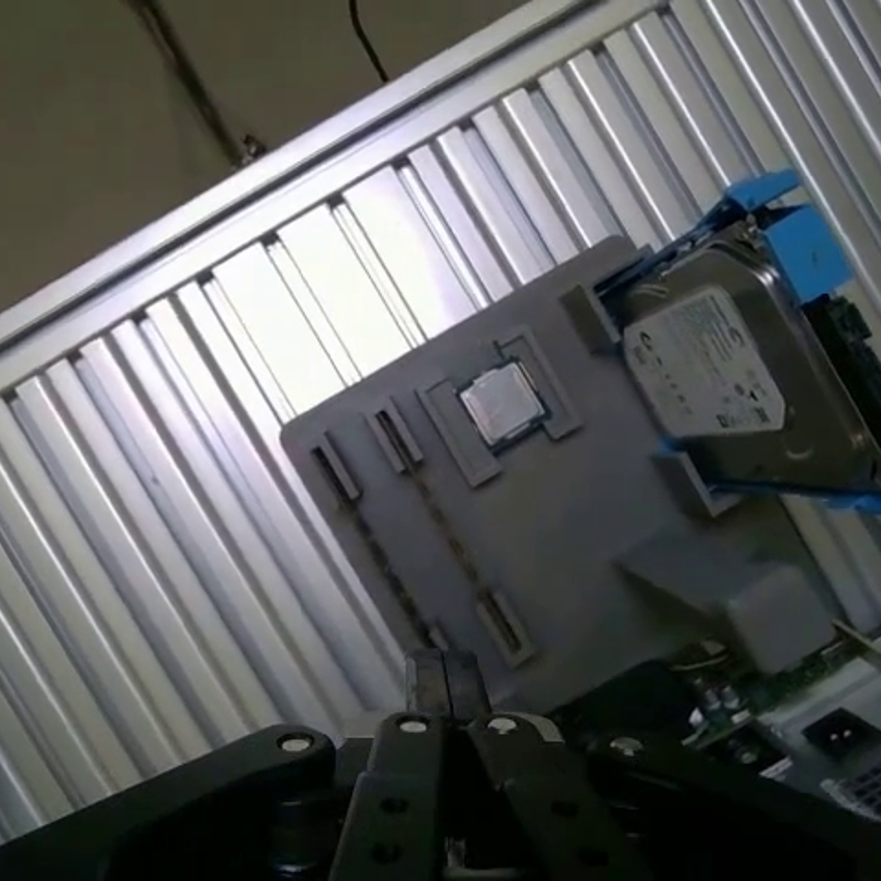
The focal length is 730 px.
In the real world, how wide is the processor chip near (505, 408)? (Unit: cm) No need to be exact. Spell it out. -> three centimetres
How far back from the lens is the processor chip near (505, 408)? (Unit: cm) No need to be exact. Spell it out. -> thirty-six centimetres
